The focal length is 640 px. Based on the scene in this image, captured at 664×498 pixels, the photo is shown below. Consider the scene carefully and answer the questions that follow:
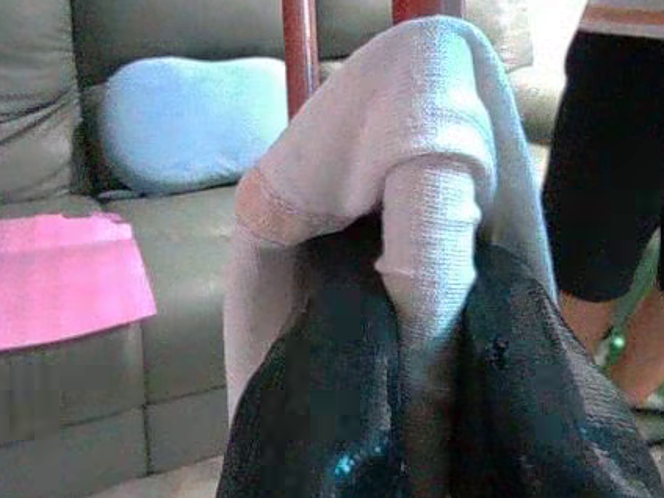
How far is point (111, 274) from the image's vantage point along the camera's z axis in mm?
965

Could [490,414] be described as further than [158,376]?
No

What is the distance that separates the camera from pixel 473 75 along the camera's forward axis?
77 mm

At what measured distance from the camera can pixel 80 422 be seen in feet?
3.137

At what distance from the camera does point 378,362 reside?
0.204 feet

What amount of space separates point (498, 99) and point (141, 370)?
3.092 ft

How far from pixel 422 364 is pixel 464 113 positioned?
0.096 ft

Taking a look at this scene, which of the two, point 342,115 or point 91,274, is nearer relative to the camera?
point 342,115

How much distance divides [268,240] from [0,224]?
44.90 inches

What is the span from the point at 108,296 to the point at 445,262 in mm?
914

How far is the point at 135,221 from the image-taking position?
1138 millimetres

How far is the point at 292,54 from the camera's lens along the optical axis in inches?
7.13

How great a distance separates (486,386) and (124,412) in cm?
101.9

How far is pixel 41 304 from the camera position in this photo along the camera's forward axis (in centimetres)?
89.6

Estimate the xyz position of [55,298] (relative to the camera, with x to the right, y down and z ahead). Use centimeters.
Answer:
(-38.9, 6.9, 90.8)

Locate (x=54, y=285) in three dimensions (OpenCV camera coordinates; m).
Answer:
(-0.402, 0.053, 0.933)

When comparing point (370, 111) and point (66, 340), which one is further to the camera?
point (66, 340)

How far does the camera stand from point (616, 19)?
0.832m

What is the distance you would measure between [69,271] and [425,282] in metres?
0.985

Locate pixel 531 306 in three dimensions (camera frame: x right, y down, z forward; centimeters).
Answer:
(2.2, 0.6, 6.7)

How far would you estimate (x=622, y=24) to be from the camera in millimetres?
824
